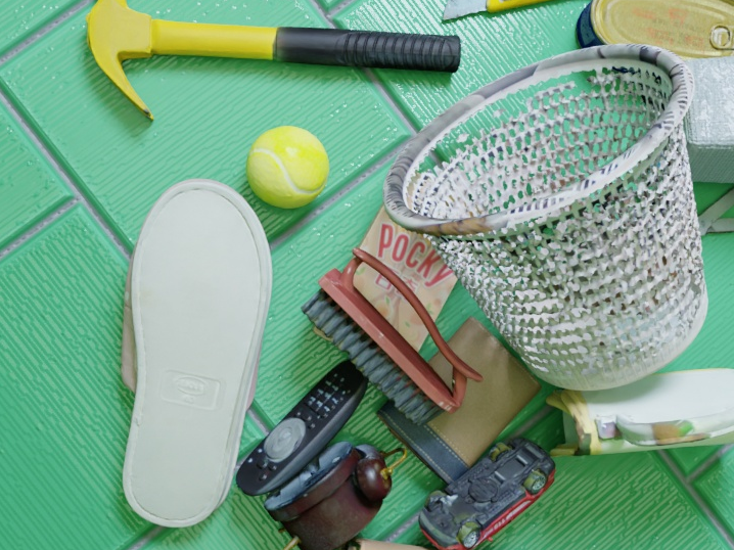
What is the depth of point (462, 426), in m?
0.753
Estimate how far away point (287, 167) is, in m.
0.713
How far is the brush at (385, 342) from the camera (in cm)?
72.0
